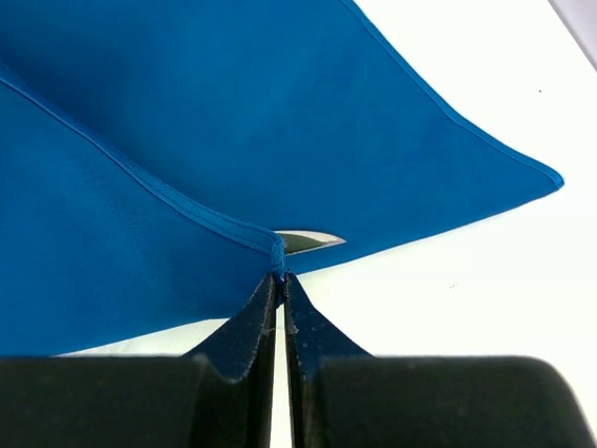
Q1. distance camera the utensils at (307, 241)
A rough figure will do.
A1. From the lens, the utensils at (307, 241) is about 10 inches away.

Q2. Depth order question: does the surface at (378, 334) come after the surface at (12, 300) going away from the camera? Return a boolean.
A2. True

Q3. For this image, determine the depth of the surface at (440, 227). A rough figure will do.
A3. Measured from the camera, the surface at (440, 227) is 12 inches away.

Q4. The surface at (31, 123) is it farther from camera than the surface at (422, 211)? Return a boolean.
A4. False

